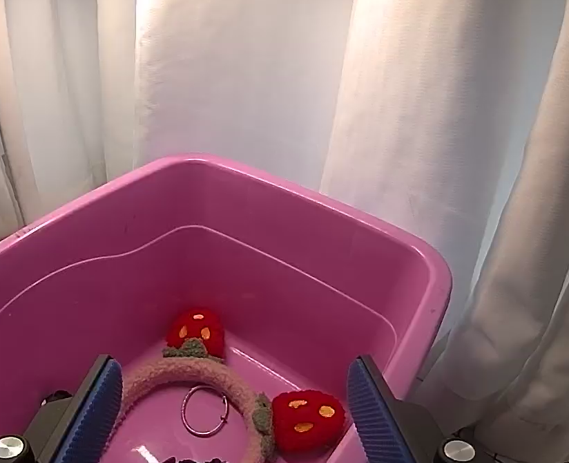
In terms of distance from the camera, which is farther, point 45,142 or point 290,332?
point 45,142

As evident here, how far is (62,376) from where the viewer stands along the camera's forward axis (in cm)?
30.7

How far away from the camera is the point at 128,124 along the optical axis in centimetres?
48.1

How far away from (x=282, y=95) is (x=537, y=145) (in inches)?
8.98

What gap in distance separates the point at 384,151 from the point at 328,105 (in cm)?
11.4

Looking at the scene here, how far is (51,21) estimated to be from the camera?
0.402 meters

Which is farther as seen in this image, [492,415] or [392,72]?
[492,415]

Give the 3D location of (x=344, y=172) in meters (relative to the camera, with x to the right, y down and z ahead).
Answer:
(0.046, -0.045, 0.318)

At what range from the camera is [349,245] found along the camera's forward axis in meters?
0.306

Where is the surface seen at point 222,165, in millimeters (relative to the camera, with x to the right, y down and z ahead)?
(-50, -54, 345)

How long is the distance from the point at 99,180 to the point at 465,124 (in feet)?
1.674

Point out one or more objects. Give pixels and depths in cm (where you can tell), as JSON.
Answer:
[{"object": "fuzzy pink headband", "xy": [164, 367], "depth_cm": 35.6}, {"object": "pink plastic tub", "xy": [230, 171], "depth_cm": 34.2}, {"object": "thin metal ring", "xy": [206, 409]}]

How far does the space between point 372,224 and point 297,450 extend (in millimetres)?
191

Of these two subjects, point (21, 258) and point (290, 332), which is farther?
point (290, 332)

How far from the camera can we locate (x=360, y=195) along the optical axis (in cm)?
31.1

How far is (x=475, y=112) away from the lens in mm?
222

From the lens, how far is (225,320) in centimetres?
41.1

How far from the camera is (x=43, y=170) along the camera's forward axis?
1.567 feet
